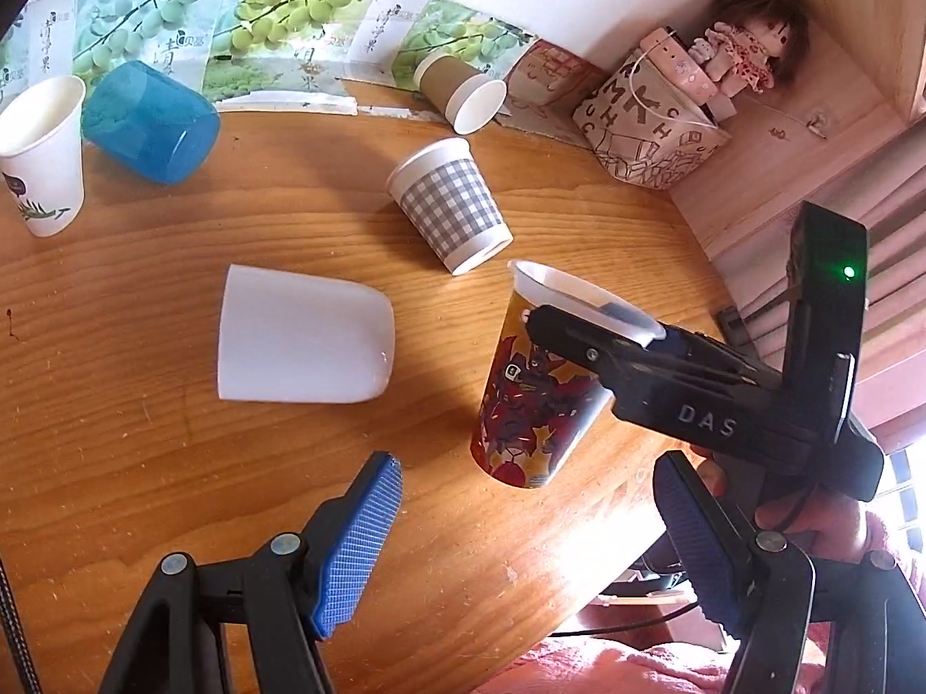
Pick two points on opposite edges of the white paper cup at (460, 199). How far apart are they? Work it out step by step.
Real size ≈ 5.9 cm
Endpoints: (416, 228), (486, 183)
Size in pixels = sqrt((486 - 416)^2 + (228 - 183)^2) = 83 px
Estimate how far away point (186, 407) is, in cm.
16.8
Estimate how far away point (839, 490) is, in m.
0.122
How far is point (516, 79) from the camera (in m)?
0.489
